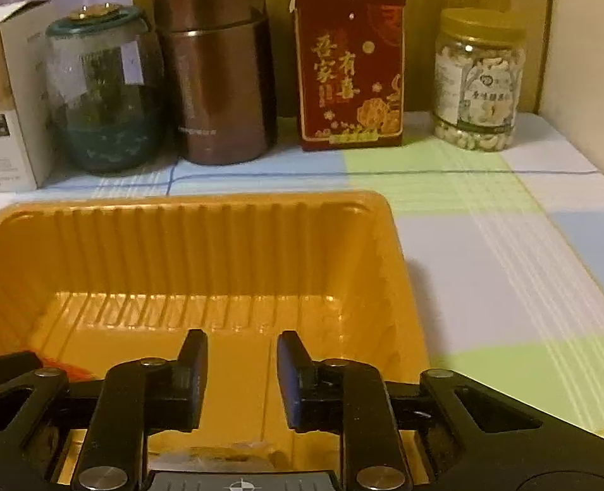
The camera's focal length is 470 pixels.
### How long would a straight line from the spot at column 281, row 145 to the spot at column 236, row 79 be in inches?
3.8in

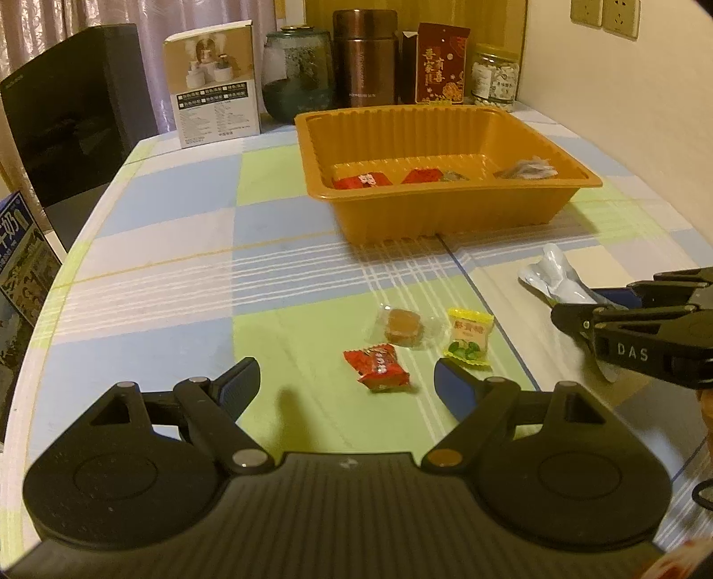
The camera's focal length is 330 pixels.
### How long would a straight line from the spot at column 69, row 303 to the spot at column 487, row 472 be in inches?
13.1in

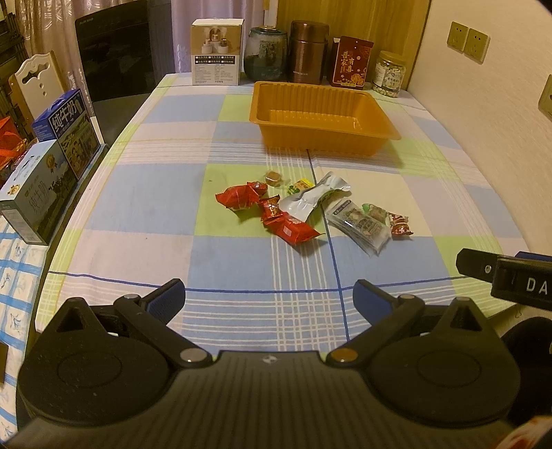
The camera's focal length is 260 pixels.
### How long would a straight line from the spot at column 323, row 422 to the spot at column 123, row 143 be in inches?
21.3in

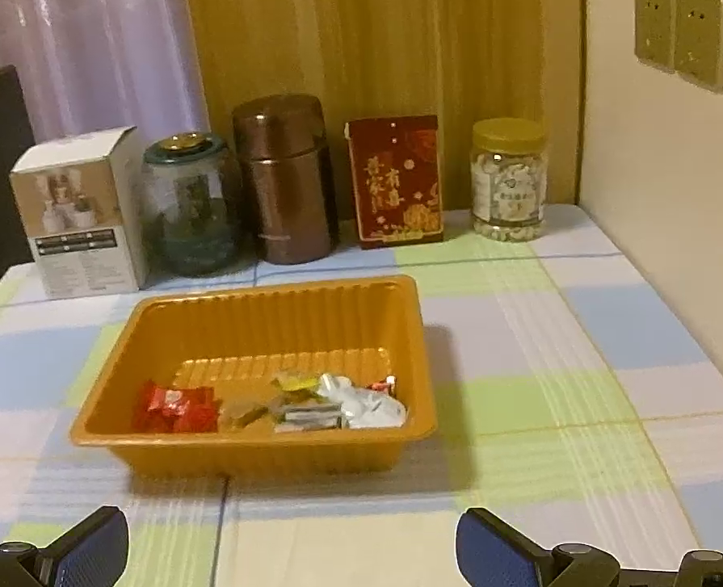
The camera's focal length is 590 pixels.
### How long would a straight line from the spot at column 31, row 308 to the spot at column 463, row 140 be in inches?
24.3in

